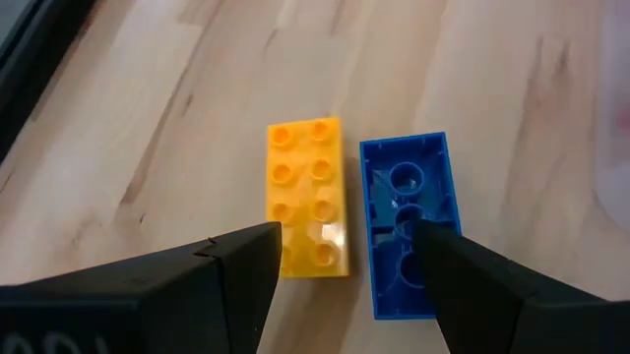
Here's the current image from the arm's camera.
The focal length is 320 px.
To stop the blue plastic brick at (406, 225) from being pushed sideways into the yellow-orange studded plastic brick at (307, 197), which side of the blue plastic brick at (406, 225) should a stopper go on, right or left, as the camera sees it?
left
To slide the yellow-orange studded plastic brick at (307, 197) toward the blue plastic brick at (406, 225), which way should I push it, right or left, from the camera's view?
right
